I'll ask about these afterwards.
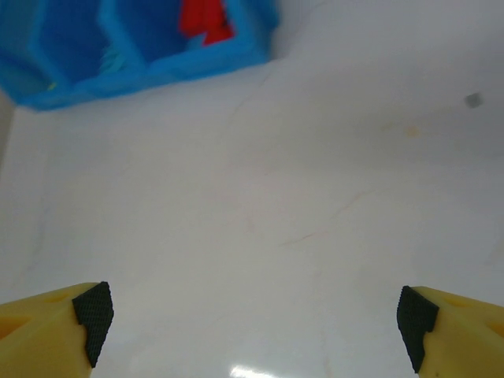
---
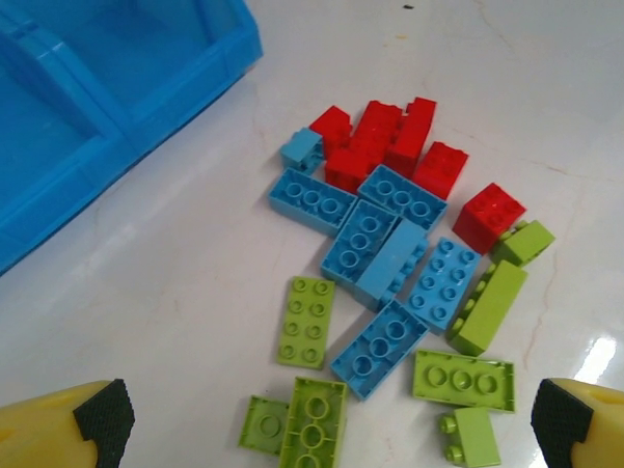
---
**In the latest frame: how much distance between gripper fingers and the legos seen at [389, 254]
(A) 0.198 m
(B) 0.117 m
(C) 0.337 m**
(A)

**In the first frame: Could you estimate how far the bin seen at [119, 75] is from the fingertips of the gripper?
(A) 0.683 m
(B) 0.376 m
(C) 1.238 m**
(B)

